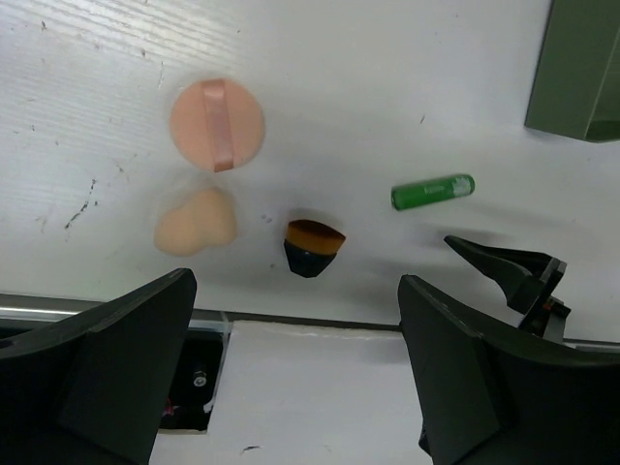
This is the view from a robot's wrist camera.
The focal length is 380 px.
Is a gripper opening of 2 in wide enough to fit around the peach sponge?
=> Yes.
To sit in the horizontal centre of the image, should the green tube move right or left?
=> left
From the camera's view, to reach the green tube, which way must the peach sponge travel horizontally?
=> right
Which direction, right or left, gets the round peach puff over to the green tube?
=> right
